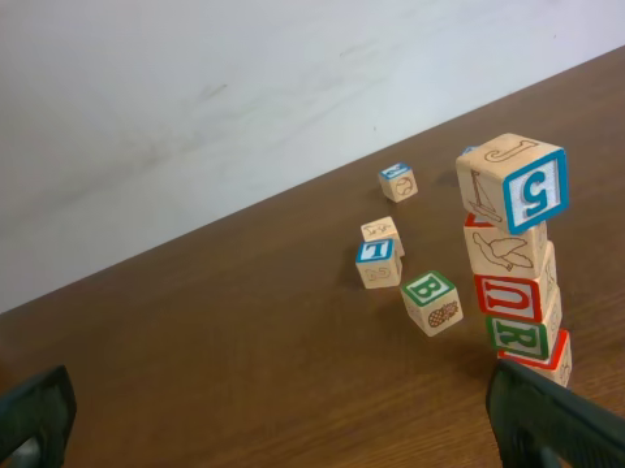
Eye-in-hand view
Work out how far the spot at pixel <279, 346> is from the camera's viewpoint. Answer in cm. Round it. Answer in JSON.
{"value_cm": 36}
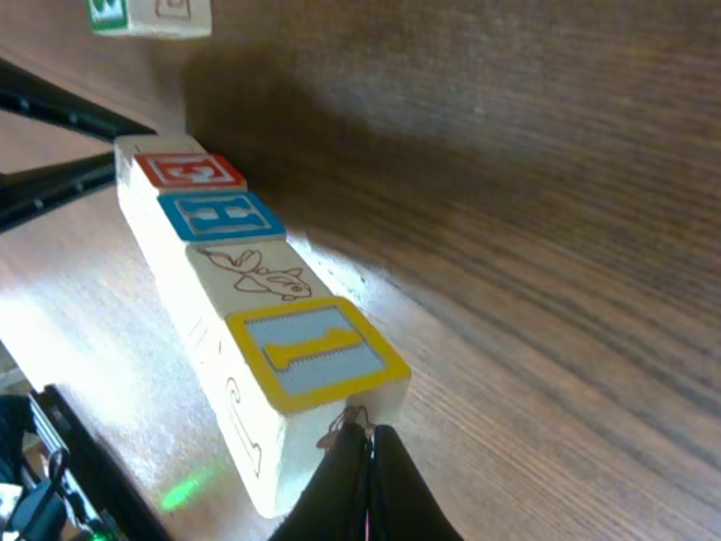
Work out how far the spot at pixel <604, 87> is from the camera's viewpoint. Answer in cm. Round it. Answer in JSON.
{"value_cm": 10}
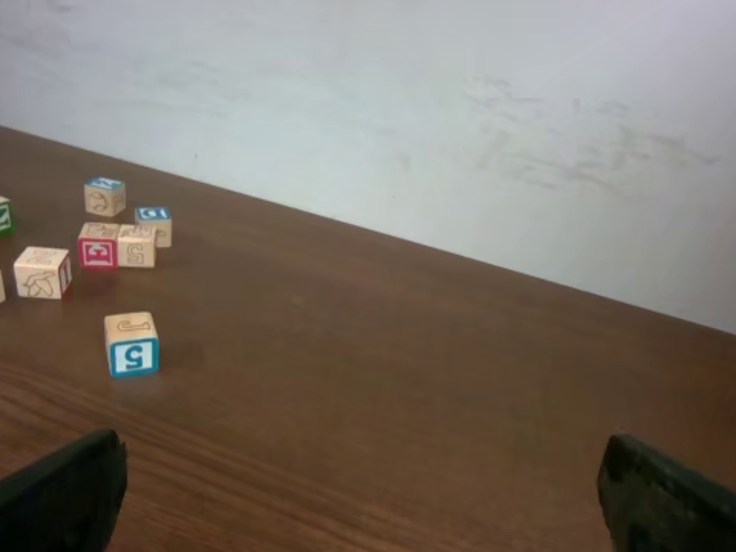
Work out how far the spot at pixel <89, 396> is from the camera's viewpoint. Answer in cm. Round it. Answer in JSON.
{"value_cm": 31}
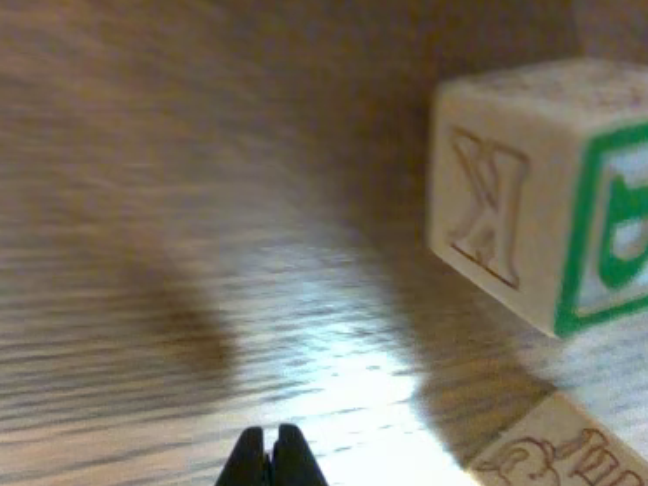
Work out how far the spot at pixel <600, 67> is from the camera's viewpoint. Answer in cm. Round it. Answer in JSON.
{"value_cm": 9}
